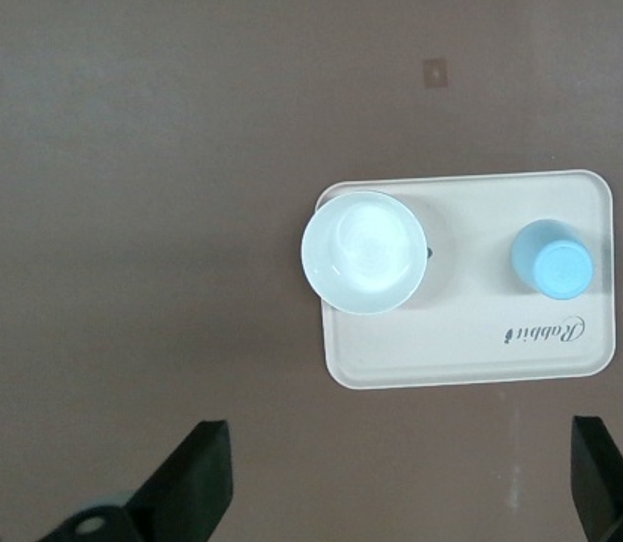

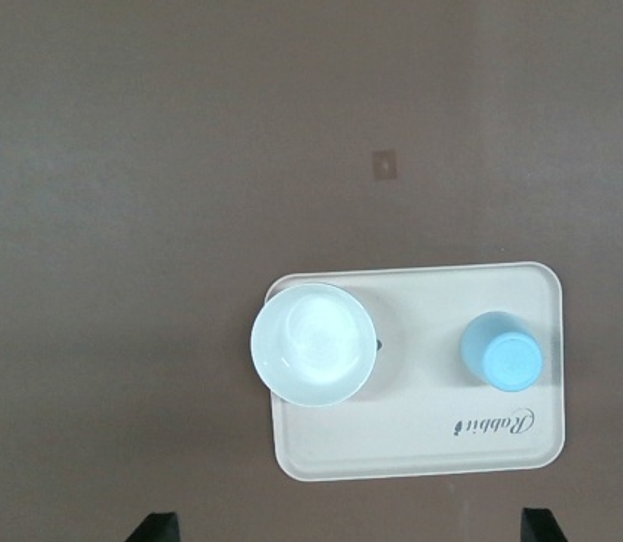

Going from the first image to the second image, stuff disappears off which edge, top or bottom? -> Bottom.
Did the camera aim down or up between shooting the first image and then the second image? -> Up.
